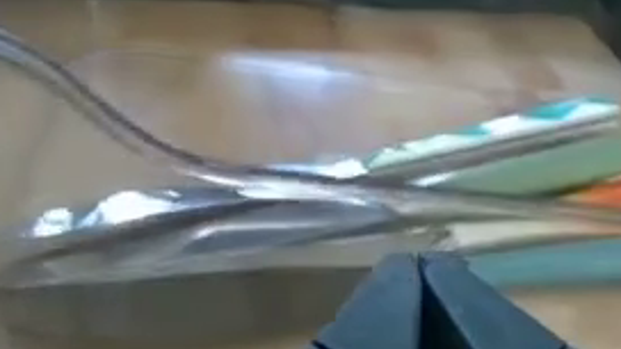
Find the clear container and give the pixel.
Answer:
[293,197]

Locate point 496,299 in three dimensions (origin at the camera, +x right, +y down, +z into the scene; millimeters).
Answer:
(22, 15, 87)

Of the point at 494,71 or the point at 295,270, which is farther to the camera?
the point at 494,71

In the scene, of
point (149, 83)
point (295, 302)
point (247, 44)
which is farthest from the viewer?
point (247, 44)

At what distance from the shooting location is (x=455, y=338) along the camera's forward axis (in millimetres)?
79

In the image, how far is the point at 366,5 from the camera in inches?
13.80

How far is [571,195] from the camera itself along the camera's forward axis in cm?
27.1

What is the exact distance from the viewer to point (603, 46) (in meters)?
0.362

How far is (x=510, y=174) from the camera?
26.4 cm

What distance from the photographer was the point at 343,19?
1.111 ft

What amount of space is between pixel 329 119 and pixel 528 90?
98 millimetres

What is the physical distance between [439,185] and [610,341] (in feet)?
0.243

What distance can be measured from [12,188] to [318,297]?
9.6 cm

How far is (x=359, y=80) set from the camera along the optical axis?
30.3 cm

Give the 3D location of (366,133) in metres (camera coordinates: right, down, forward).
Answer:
(0.021, -0.015, 0.275)

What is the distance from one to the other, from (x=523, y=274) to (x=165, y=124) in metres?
0.131

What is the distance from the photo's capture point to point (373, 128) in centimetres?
27.9

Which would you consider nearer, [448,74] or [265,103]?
[265,103]
